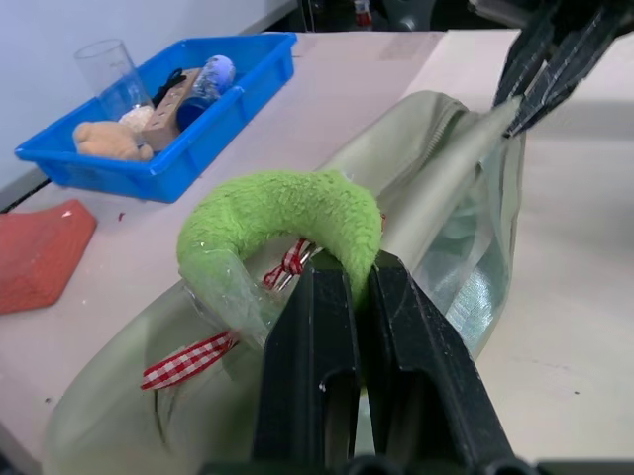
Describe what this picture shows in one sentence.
Black gripper jaws hold a fuzzy green curved object with a red checked ribbon over a pale green pouch, with a blue tray of assorted items and a red block nearby.

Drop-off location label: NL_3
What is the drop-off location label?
NL_3

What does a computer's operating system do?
It manages the computer's hardware and lets other programs run.

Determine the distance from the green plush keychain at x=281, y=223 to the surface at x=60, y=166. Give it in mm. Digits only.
469

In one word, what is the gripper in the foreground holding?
Plush

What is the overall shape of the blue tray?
Roughly rectangular

